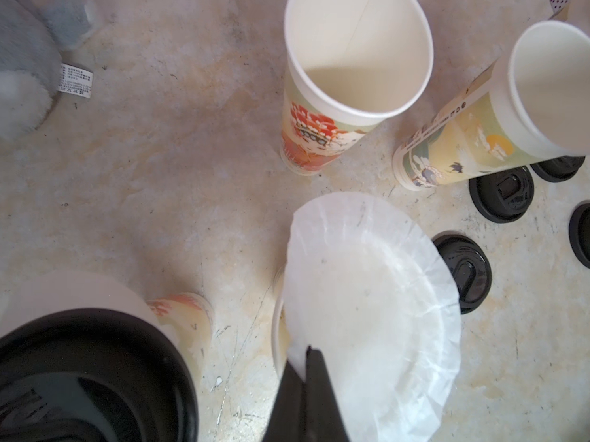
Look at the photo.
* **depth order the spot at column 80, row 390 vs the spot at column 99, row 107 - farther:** spot at column 99, row 107
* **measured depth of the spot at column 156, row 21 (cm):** 30
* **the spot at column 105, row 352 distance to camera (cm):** 10
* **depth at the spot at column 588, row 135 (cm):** 18
